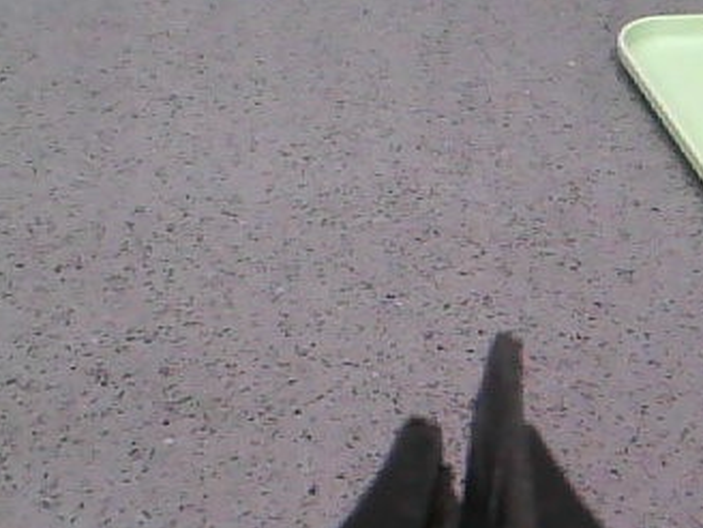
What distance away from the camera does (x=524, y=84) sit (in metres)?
0.522

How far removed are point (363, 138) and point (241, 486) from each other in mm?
203

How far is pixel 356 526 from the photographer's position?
97mm

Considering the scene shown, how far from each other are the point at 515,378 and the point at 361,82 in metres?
0.412

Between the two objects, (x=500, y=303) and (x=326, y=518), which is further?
(x=500, y=303)

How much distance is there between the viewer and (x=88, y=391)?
356mm

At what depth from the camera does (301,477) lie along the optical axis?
326 millimetres

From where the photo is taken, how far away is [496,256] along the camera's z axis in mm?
411

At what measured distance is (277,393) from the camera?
353mm

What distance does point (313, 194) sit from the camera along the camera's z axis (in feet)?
1.458

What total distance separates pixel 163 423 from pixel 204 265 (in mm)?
81

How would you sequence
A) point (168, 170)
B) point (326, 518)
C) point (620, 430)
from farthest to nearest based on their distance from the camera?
point (168, 170), point (620, 430), point (326, 518)

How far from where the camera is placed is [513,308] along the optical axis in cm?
38.6

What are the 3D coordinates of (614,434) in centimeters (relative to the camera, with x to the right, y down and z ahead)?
(8.6, 5.6, 33.7)

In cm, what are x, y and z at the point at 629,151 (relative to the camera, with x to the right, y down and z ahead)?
(12.8, -5.2, 47.3)

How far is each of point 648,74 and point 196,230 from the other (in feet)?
0.820

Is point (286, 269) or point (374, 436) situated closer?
point (374, 436)

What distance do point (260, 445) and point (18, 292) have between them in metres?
0.118

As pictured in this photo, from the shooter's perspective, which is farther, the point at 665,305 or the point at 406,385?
the point at 665,305

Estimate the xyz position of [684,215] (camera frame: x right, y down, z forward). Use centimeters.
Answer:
(14.1, -2.0, 43.2)

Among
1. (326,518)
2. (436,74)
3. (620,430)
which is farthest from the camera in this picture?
(436,74)

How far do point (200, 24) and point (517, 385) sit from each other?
0.476 metres

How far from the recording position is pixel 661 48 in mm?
548
